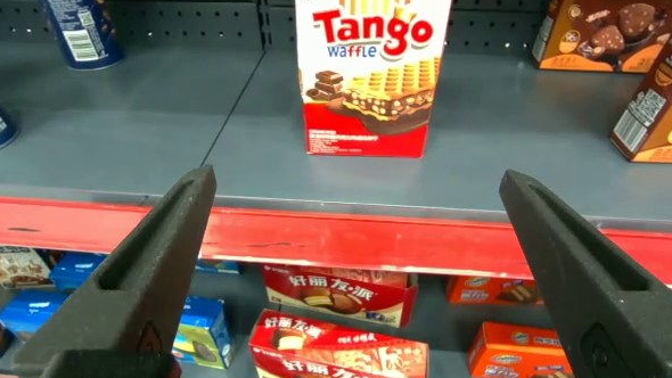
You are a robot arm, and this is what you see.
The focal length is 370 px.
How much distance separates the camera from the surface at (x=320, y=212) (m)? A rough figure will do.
Approx. 0.26 m
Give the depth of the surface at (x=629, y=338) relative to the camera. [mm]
Approx. 69 mm
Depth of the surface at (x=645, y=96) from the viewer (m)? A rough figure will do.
Approx. 0.28 m
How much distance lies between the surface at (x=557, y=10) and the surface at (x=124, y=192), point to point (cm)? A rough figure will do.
Approx. 45 cm
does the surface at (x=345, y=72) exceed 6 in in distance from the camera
Yes
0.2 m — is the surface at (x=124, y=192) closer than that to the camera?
No
